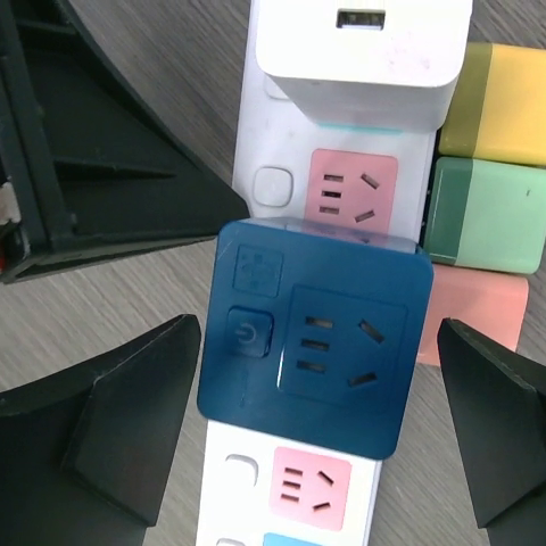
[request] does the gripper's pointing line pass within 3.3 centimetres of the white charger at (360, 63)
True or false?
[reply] false
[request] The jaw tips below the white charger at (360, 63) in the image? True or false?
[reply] True.
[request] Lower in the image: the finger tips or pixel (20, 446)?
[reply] In the image, pixel (20, 446) appears lower than the finger tips.
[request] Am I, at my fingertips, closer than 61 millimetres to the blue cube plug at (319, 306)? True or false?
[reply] true
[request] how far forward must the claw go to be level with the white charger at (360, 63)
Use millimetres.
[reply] 31 millimetres ahead.
